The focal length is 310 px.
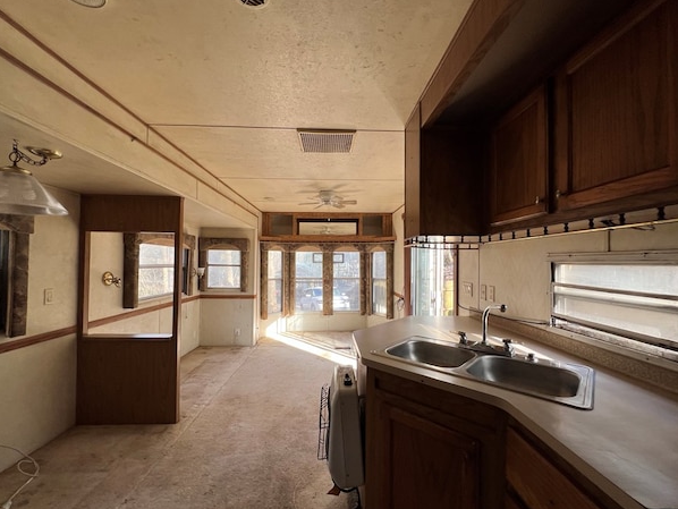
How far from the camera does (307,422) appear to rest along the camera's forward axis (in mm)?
2781

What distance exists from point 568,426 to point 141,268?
428 cm

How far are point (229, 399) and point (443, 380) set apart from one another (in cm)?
279

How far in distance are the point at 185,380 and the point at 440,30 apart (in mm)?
4239

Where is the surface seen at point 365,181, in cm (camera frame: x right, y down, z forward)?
(31, -84, 360)

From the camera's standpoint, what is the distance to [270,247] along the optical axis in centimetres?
586

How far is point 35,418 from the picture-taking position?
7.76ft

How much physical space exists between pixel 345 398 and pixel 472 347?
75 cm

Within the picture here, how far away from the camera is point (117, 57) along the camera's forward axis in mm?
1460

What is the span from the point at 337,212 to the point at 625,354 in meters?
4.78

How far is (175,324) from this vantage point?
110 inches

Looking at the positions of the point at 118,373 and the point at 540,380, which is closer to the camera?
the point at 540,380

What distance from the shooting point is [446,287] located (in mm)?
3541

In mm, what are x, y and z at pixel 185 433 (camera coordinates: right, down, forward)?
(-1308, 1527, 2599)

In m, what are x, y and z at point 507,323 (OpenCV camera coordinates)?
(1.19, 0.49, 2.17)

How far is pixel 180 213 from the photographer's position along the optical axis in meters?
2.79

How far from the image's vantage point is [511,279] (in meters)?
2.16

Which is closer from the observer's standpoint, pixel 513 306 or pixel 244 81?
pixel 244 81

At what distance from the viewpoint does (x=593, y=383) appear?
3.98 ft

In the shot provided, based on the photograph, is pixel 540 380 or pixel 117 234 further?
pixel 117 234

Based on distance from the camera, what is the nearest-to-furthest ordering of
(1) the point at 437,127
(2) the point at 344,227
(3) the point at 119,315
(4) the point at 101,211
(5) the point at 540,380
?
(5) the point at 540,380, (1) the point at 437,127, (4) the point at 101,211, (3) the point at 119,315, (2) the point at 344,227

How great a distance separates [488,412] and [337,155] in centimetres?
222

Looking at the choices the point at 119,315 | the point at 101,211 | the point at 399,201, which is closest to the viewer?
the point at 101,211
